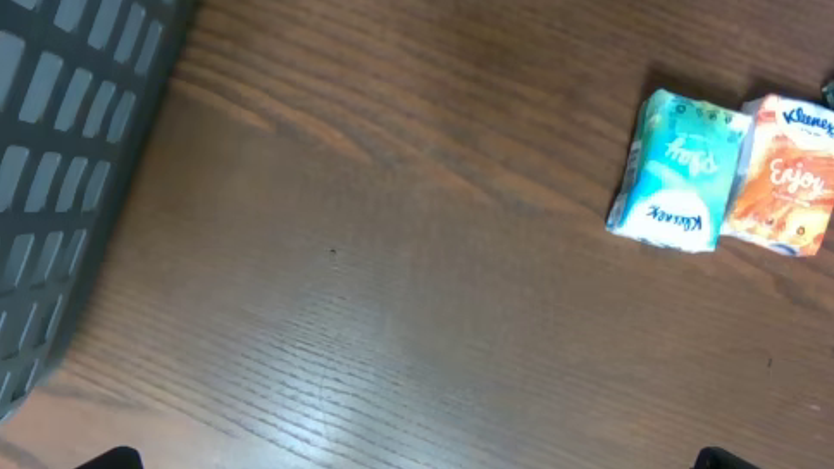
Input: The grey basket seen at (14, 61) would vanish from the frame earliest under a pan in which direction, left or right?
Output: right
Input: One statement says the packet seen at (684, 154) is right of the image centre; another says it is left. Which should be rejected, the second or the first?
Output: the second
Input: Suppose a fan blew on the grey basket seen at (14, 61) from the side that faces away from the centre of the picture. Which way would it get pushed, right or left?
Output: right
